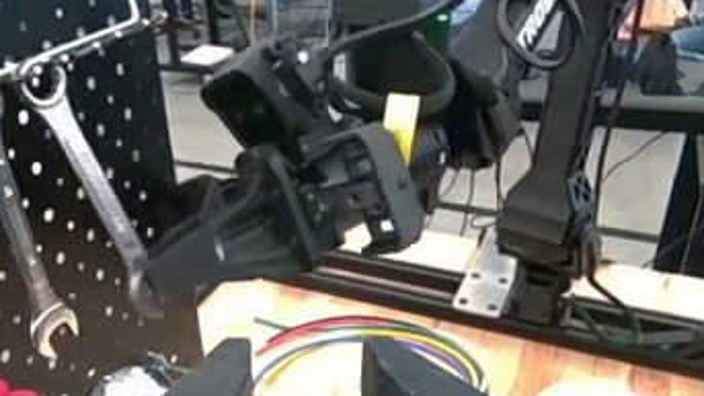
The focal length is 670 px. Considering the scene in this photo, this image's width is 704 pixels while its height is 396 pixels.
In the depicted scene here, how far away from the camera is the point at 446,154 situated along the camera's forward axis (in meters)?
0.43

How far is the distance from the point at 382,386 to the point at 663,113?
43.85 inches

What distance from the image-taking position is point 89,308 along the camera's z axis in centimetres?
35.1

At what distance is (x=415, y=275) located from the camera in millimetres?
803

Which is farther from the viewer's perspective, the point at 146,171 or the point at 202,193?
the point at 146,171

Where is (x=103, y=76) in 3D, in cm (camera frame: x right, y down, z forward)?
(-13.1, -6.4, 34.2)

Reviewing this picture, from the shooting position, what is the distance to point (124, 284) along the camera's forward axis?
0.38m

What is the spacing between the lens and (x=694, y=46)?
120.4cm

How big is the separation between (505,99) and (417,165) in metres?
0.08

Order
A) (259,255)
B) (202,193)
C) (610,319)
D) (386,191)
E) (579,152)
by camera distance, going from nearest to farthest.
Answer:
(386,191), (259,255), (202,193), (579,152), (610,319)

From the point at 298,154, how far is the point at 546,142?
0.38 metres

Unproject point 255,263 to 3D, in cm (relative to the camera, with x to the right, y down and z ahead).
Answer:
(-4.7, 3.1, 31.4)

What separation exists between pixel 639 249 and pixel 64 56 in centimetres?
239.1

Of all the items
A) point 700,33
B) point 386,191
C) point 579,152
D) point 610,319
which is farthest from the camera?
point 700,33

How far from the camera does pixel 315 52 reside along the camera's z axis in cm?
35.2

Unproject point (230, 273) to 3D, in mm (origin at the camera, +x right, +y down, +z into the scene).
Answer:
(-58, 36, 308)

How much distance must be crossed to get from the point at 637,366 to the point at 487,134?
375 mm

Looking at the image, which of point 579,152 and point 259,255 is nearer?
point 259,255

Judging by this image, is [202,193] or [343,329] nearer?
[202,193]

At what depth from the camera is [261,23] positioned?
15.253 feet

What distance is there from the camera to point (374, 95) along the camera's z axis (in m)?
0.37

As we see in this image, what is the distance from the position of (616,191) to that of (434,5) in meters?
2.58

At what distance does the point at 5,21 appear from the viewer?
0.904 ft
